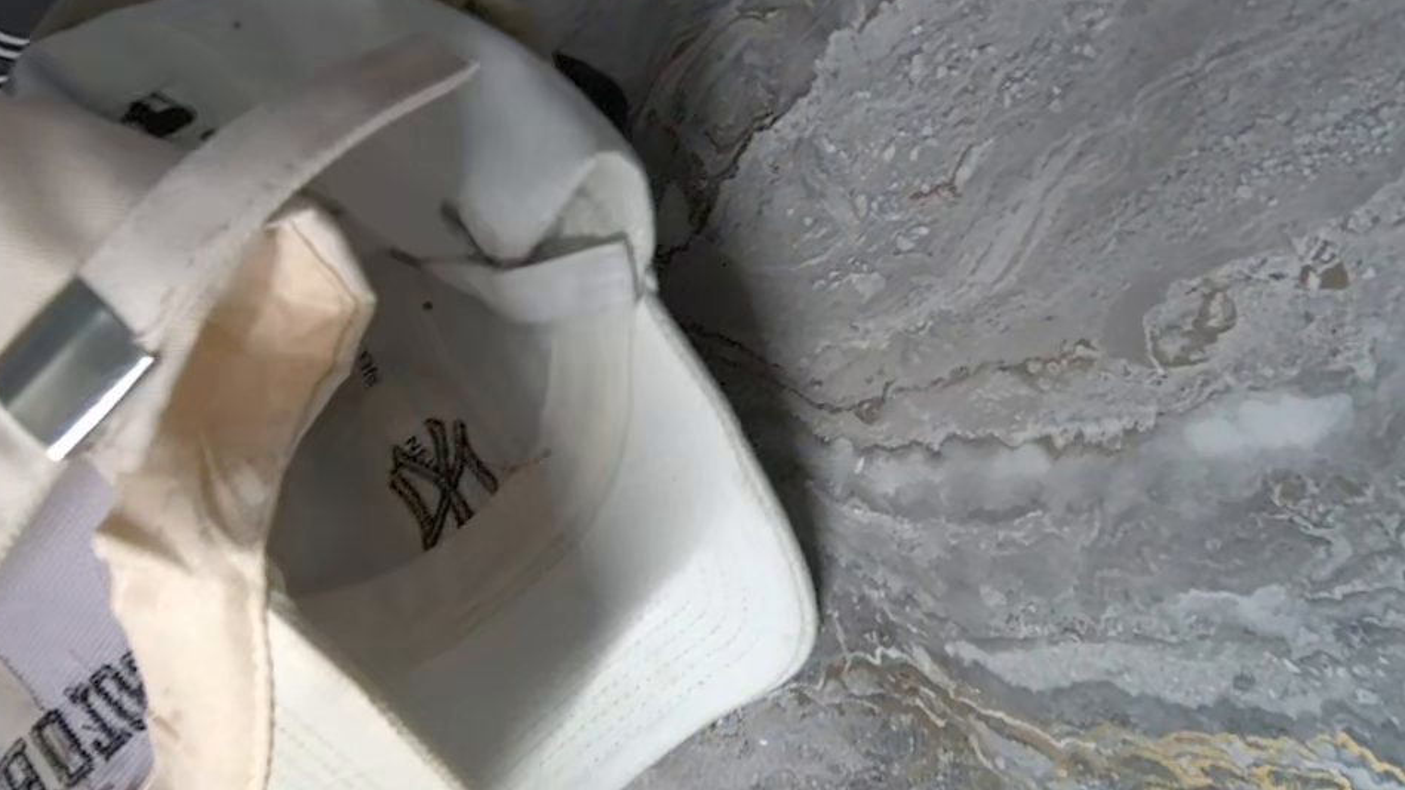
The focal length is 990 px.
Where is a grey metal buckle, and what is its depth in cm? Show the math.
Position in the image: (64, 372)
Opposite edges: (17, 420), (119, 317)
Size in pixels = sqrt((119 - 17)^2 + (420 - 317)^2) = 145 px
Actual size ≈ 2.2 cm
Distance = focal length * actual size / size in pixels = 990 * 2.2 / 145 = 15.0 cm
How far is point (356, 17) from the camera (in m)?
0.27
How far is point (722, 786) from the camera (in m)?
0.34
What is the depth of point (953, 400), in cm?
27.7
